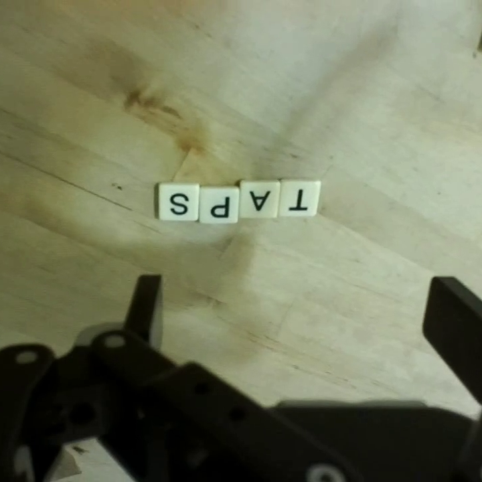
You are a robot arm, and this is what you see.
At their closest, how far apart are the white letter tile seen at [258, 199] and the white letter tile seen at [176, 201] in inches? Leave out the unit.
0.7
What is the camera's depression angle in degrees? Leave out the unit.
57
